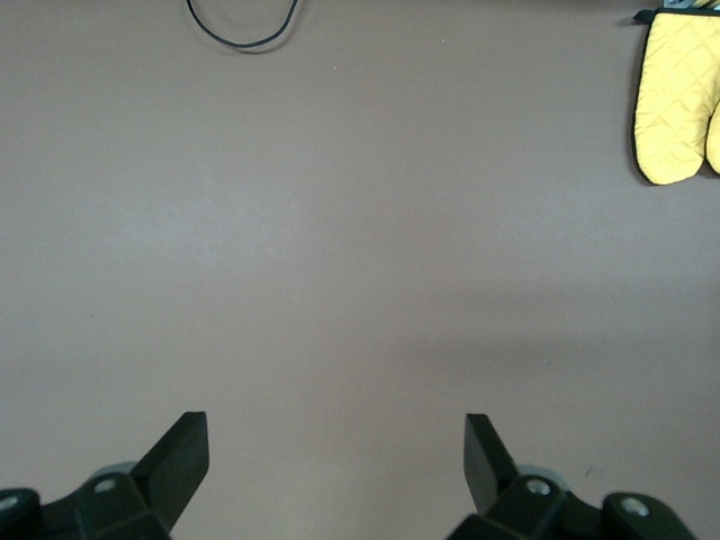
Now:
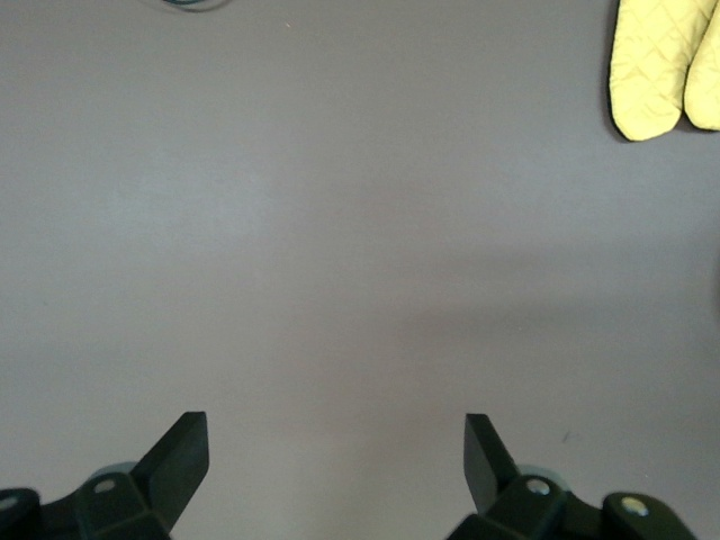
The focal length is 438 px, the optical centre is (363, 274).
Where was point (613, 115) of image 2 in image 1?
[638, 160]
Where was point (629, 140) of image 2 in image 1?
[653, 183]
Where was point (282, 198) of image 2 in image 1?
[321, 226]
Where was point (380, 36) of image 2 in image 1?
[420, 80]
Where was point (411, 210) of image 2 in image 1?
[442, 242]
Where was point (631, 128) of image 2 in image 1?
[655, 173]
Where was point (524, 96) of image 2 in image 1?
[553, 139]
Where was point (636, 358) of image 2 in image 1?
[659, 395]
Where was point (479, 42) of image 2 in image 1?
[512, 88]
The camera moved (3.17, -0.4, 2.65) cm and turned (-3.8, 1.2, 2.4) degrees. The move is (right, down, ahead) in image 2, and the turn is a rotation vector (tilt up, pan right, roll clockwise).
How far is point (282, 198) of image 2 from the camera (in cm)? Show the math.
In image 1: (321, 226)
Lens distortion: small
Without the rotation = (321, 226) rotated by (3.8, -1.2, -2.4) degrees = (309, 198)
Disparity in x = 309 − 282 = 27 px
Pixels from centre = 309 − 363 = -54 px
Depth = (focal length × move right − pixels from centre × move ahead) ÷ disparity = (438 × 3.17 − (-54) × 2.65) ÷ 27 = (1388.46 − (-143.1)) ÷ 27 = 1531.56 ÷ 27 = 56.7 cm
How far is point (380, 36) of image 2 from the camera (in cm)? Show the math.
In image 1: (420, 80)
Lens distortion: small
Without the rotation = (420, 80) rotated by (3.8, -1.2, -2.4) degrees = (403, 43)
Disparity in x = 403 − 380 = 23 px
Pixels from centre = 403 − 363 = 40 px
Depth = (focal length × move right − pixels from centre × move ahead) ÷ disparity = (438 × 3.17 − 40 × 2.65) ÷ 23 = (1388.46 − 106) ÷ 23 = 1282.46 ÷ 23 = 55.8 cm
